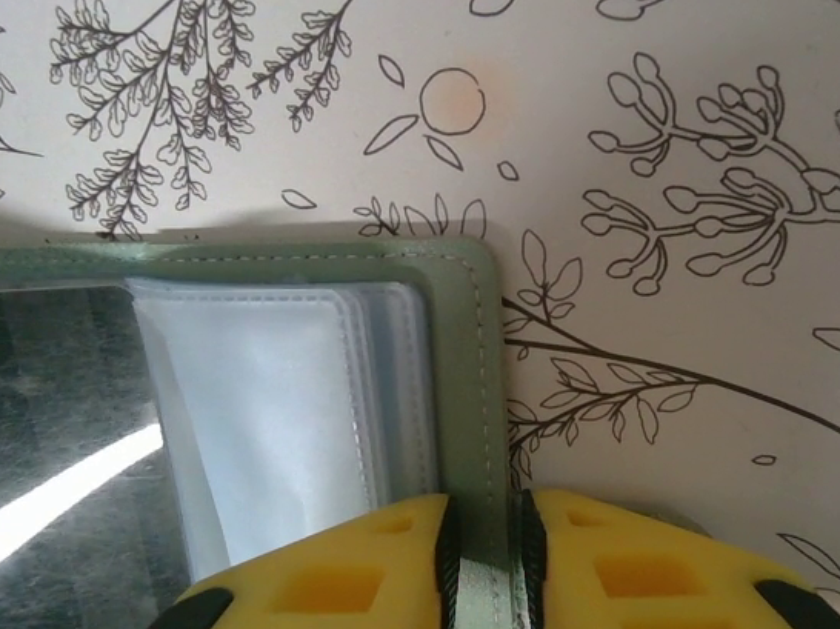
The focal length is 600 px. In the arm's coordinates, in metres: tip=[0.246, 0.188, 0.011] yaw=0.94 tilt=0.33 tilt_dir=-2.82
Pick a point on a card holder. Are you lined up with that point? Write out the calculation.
Card holder: at (291, 389)
Where the gripper would land: (490, 517)
Gap right in the image ≈ -0.030 m
Gap up in the image ≈ 0.020 m
Image right, in the arm's axes = (cos(yaw), sin(yaw)) = (cos(0.94), sin(0.94)) = (0.590, 0.808)
Image up, in the arm's axes = (-sin(yaw), cos(yaw)) = (-0.808, 0.590)
Move = gap right * image right + gap up * image up = -0.030 * (0.590, 0.808) + 0.020 * (-0.808, 0.590) = (-0.034, -0.012) m
Target = tip + move = (0.246, 0.188) + (-0.034, -0.012) = (0.212, 0.176) m
Length of the move = sqrt((-0.034)^2 + (-0.012)^2) = 0.036 m
Lined up (within 0.02 m)? 0.036 >= 0.02, so no
